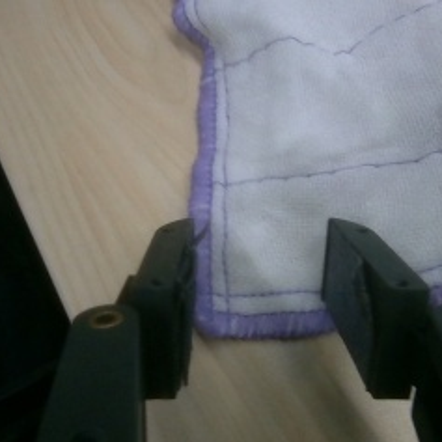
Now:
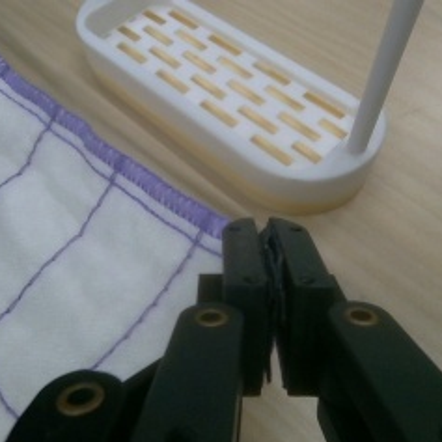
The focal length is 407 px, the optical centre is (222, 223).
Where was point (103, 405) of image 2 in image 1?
on the gripper
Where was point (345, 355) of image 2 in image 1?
on the gripper
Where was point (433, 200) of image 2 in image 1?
out of view
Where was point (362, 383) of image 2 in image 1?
on the gripper
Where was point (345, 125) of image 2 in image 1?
out of view
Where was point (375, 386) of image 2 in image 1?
on the gripper
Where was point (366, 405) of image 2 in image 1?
on the gripper
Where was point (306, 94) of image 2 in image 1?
out of view
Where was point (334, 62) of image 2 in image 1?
out of view
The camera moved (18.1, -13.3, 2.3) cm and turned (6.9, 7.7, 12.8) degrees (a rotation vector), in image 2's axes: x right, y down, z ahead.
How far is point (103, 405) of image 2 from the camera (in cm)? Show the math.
Match in image 1: it moves with the camera, so can't triangulate
Estimated depth ≈ 5.2 cm
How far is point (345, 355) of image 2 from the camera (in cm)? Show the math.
Match in image 1: it moves with the camera, so can't triangulate
Estimated depth ≈ 6.2 cm
